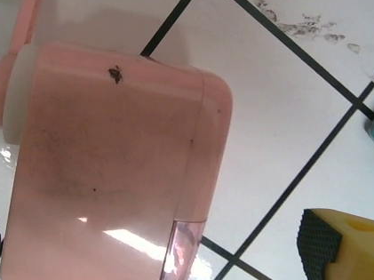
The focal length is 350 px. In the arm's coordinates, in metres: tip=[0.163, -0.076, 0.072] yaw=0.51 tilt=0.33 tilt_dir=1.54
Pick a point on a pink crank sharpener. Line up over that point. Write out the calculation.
Pink crank sharpener: pixel (110, 176)
Spot straight below the gripper: (145, 216)
Error right in the picture: about -0.009 m
Error up in the picture: about 0.012 m
Picture right, in the arm's axes = (cos(yaw), sin(yaw)) = (cos(0.51), sin(0.51)) = (0.873, 0.488)
Picture up, in the arm's axes = (-sin(yaw), cos(yaw)) = (-0.488, 0.873)
Move = error right * picture right + error up * picture up = -0.009 * (0.873, 0.488) + 0.012 * (-0.488, 0.873) = (-0.014, 0.006) m
New position = tip + move = (0.163, -0.076) + (-0.014, 0.006) = (0.149, -0.070) m
Length of the move = sqrt((-0.014)^2 + 0.006^2) = 0.015 m
Already lined up (within 0.02 m)? 0.015 < 0.02, so yes
